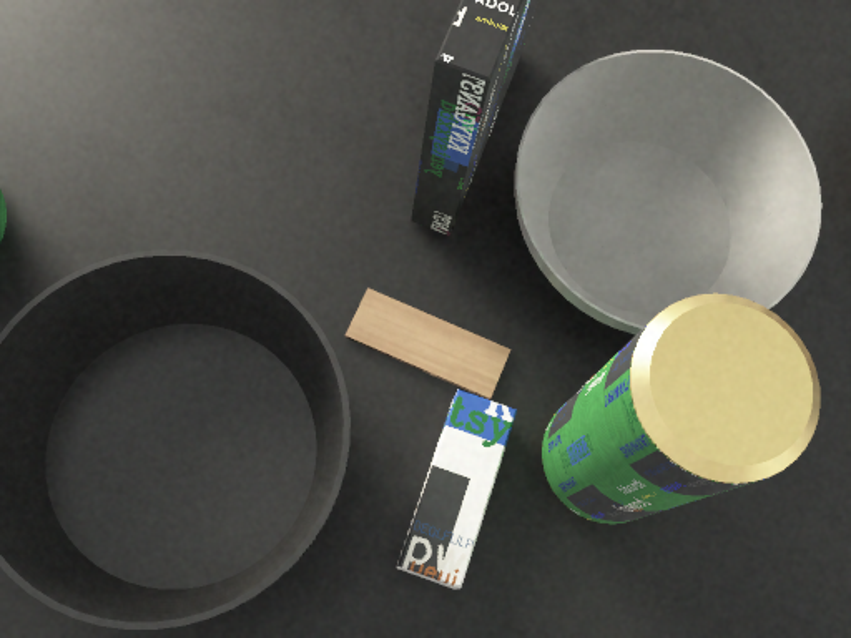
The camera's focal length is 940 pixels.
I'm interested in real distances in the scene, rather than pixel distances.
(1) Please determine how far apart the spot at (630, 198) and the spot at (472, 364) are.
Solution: 10.3 centimetres
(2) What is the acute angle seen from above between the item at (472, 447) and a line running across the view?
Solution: 71 degrees
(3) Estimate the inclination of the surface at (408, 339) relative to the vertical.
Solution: 90 degrees
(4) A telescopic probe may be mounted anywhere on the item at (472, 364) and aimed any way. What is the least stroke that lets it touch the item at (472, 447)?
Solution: 0.5 centimetres
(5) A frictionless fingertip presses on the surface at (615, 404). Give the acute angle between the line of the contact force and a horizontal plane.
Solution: 0 degrees
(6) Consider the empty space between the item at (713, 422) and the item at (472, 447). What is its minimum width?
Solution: 1.5 centimetres
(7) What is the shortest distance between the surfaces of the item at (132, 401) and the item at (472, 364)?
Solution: 2.3 centimetres
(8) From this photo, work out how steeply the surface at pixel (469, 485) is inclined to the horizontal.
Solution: 0 degrees
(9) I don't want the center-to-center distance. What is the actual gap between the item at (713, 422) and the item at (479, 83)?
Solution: 8.7 centimetres
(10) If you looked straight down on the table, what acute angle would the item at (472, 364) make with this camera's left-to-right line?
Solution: 23 degrees
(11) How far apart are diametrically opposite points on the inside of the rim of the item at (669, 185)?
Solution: 12.0 centimetres
